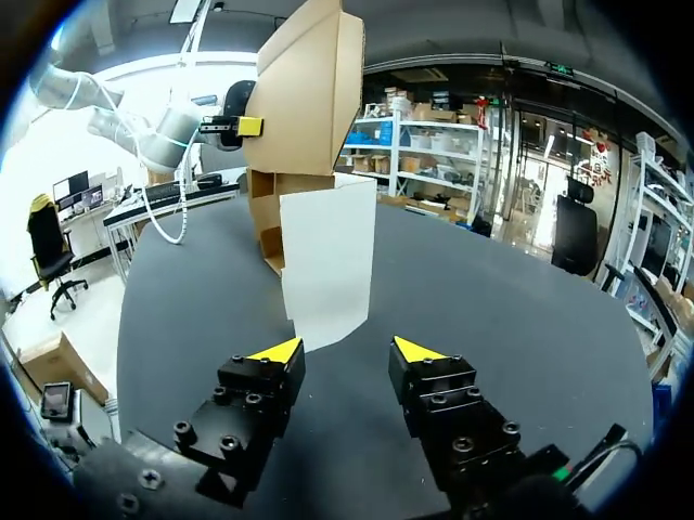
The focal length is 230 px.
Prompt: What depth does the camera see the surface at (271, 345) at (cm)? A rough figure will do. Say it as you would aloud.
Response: Eighteen centimetres

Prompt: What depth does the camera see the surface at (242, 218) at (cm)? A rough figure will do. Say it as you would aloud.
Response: Fifty-three centimetres

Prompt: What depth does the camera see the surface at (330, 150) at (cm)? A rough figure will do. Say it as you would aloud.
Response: Fourteen centimetres

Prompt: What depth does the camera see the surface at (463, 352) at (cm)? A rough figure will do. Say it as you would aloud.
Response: Eighteen centimetres

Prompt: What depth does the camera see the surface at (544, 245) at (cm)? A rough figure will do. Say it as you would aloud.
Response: Two hundred sixty-six centimetres

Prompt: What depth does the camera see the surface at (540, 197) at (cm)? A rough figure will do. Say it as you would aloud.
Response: Three hundred sixteen centimetres

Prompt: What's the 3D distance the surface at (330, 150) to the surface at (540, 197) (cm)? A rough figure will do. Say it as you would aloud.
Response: Four hundred ninety-four centimetres

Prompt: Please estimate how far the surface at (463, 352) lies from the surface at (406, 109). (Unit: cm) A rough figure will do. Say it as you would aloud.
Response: Three hundred thirteen centimetres

